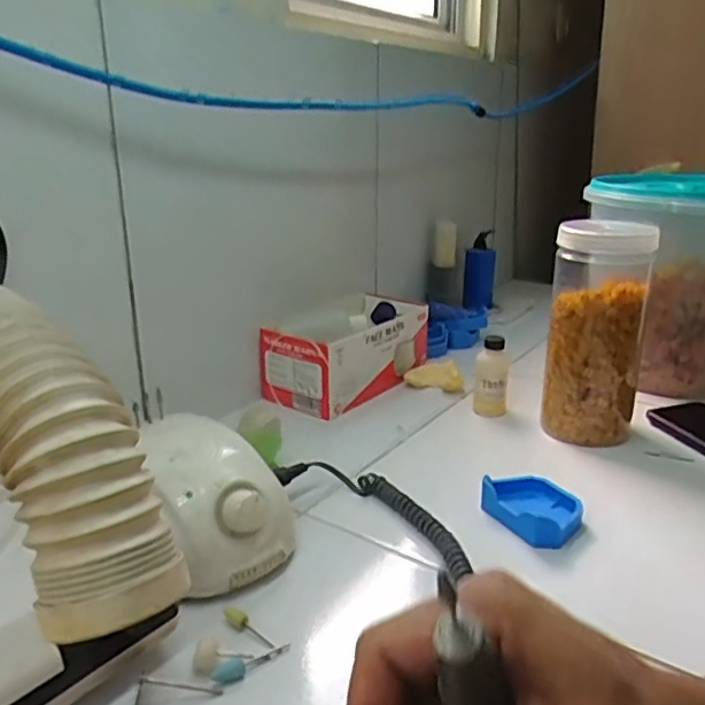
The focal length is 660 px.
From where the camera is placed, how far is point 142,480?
282 millimetres

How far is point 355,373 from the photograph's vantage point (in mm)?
724

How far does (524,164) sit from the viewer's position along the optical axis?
1162mm

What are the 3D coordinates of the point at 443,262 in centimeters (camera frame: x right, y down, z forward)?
(14.4, -14.3, 104.0)

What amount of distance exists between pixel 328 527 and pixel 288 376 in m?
0.24

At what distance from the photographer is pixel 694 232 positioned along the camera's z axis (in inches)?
27.95

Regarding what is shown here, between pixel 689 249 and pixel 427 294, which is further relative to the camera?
pixel 427 294

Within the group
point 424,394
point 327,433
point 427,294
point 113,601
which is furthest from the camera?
point 427,294

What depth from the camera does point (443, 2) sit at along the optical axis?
3.662ft

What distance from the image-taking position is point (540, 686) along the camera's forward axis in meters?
0.22

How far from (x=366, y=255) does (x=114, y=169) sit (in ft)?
1.48

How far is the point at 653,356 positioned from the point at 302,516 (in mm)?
472

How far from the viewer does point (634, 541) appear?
506 millimetres

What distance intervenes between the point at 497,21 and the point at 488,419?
0.80m

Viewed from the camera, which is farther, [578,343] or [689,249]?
[689,249]

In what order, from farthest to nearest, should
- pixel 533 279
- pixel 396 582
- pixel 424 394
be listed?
1. pixel 533 279
2. pixel 424 394
3. pixel 396 582

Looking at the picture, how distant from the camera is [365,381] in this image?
0.74 meters

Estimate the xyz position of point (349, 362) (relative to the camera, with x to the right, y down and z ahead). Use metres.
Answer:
(-0.003, 0.011, 0.714)

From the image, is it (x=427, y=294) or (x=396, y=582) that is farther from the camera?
(x=427, y=294)

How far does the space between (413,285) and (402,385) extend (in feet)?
1.03

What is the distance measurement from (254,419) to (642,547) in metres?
0.36

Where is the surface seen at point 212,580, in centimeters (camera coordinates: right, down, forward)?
(-9.2, 15.0, 43.4)

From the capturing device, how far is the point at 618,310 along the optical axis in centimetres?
58.9
